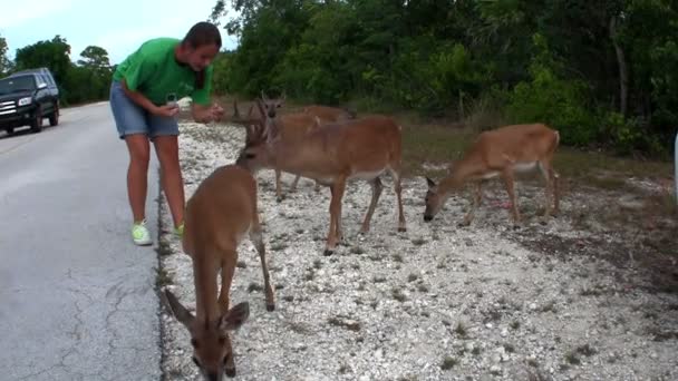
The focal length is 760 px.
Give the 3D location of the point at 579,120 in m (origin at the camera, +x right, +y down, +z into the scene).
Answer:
(4.49, -1.30, 14.21)

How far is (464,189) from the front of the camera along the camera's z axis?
10656 mm

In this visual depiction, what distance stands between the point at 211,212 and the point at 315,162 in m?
2.62

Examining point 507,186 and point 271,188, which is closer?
point 507,186

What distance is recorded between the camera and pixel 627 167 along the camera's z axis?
11.8 metres

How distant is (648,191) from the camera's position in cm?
1002

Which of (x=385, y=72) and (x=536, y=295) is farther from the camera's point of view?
(x=385, y=72)

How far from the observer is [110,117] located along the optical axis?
31.2m

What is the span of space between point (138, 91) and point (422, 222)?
3.61 metres

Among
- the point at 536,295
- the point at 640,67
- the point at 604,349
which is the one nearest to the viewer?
the point at 604,349

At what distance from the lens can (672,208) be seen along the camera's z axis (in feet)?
29.0

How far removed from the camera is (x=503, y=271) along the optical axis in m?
6.83

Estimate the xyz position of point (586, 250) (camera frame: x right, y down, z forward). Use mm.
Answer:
(2405, 581, 7398)

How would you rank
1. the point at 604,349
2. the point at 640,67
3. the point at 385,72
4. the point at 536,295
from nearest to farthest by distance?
the point at 604,349 < the point at 536,295 < the point at 640,67 < the point at 385,72

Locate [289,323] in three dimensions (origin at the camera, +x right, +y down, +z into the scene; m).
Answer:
(-0.37, 1.00, 5.68)

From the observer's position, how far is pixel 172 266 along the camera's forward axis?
6.85 meters

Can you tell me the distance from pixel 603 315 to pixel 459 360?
1369 mm

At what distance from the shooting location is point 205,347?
416 cm

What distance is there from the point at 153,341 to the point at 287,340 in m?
0.92

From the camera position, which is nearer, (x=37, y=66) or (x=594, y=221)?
(x=594, y=221)

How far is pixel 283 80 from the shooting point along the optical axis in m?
31.0

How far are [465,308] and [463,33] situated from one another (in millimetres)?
16969

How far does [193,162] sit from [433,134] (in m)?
5.58
